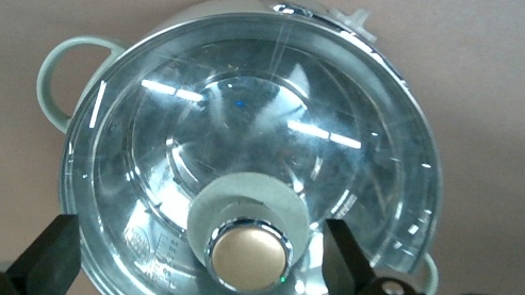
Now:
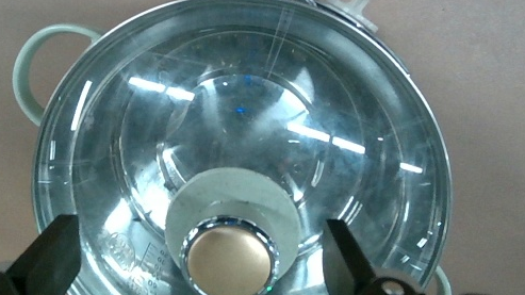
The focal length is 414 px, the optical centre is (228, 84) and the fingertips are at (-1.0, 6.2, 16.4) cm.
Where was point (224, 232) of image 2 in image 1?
[244, 231]
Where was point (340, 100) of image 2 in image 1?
[336, 99]
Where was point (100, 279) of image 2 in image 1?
[121, 270]
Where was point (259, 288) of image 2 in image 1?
[275, 278]
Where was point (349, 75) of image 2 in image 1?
[348, 81]
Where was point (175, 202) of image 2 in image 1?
[196, 203]
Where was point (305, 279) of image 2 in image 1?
[308, 261]
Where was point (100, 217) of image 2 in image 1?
[118, 211]
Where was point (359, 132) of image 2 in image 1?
[355, 129]
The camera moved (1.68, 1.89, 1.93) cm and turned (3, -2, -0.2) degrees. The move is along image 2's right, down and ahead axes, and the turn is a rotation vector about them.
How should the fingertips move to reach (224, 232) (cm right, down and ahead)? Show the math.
In image 1: (244, 231)
Lens distortion: small
With the camera's turn undone = (244, 231) rotated by (-3, 2, 0.2) degrees = (258, 256)
Parallax in x = 258 - 224 = 34 px
Pixels from centre = 258 - 228 = 30 px
Depth = (focal length * move right - pixels from centre * move ahead) / parallax = (414 * 1.68 - 30 * 1.93) / 34 = (695.52 - 57.9) / 34 = 637.62 / 34 = 18.8 cm
Right of the camera = (x - centre x) * depth / focal length = (224 - 228) * 18.8 / 414 = -0.2 cm
Down from the camera = (y - centre y) * depth / focal length = (232 - 84) * 18.8 / 414 = 6.7 cm
Offset = (right, down, depth) - fingertips = (-0.2, 6.7, 18.8) - (-1.0, 6.2, 16.4) = (0.8, 0.5, 2.4) cm
Between the fingers? no
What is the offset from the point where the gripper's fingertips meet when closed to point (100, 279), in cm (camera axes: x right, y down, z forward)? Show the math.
In image 1: (121, 270)
Lens distortion: small
With the camera's turn undone = (121, 270) rotated by (-3, 2, 0.2) degrees = (133, 295)
Parallax in x = 133 - 100 = 33 px
Pixels from centre = 133 - 228 = -95 px
Depth = (focal length * move right - pixels from centre * move ahead) / parallax = (414 * 1.68 - (-95) * 1.93) / 33 = (695.52 - (-183.35)) / 33 = 878.87 / 33 = 26.6 cm
Right of the camera ≈ -8.3 cm
Down from the camera ≈ 12.7 cm
Offset = (right, down, depth) - fingertips = (-8.3, 12.7, 26.6) - (-1.0, 6.2, 16.4) = (-7.3, 6.5, 10.2) cm
Between the fingers? no
